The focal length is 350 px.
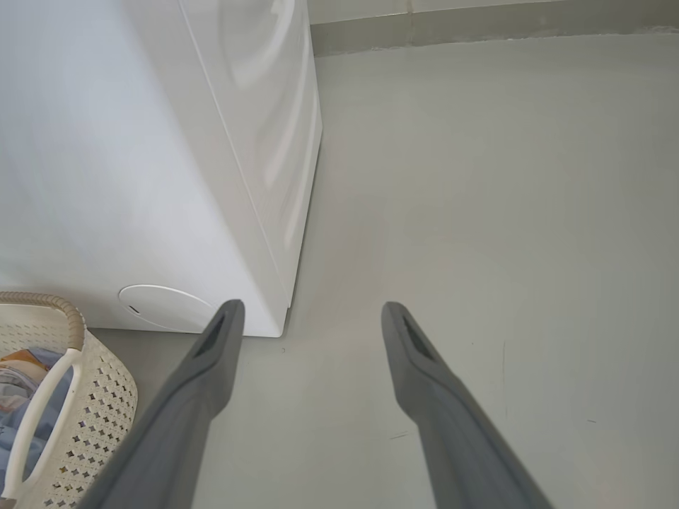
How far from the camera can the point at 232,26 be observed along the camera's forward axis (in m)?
0.236

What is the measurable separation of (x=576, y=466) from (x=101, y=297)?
461mm

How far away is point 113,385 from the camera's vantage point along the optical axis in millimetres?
318

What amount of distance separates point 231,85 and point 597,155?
1.768 feet

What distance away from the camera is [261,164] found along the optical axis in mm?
304

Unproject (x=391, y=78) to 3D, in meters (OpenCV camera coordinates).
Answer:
(0.109, -0.369, 0.749)

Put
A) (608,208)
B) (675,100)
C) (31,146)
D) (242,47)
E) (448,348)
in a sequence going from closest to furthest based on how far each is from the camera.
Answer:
(31,146) < (242,47) < (448,348) < (608,208) < (675,100)

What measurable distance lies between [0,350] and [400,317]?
0.519 m

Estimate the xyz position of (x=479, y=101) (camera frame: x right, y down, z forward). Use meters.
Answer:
(0.252, -0.278, 0.660)

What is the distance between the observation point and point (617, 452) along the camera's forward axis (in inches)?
12.21

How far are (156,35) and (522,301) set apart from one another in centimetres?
41.0

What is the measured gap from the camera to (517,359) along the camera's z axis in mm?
367

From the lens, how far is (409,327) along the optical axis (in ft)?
0.317

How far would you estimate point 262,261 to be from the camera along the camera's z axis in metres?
0.311

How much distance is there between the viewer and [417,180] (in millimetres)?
546

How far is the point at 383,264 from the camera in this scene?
0.455 meters

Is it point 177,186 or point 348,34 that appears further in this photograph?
point 348,34

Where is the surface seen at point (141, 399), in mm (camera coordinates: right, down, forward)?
(-218, 162, 368)

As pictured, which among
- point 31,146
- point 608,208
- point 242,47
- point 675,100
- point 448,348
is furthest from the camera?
point 675,100

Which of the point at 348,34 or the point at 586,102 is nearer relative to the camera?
the point at 586,102

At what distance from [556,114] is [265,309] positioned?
58.4 centimetres

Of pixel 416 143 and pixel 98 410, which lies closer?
pixel 98 410

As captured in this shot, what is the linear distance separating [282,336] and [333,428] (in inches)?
4.50
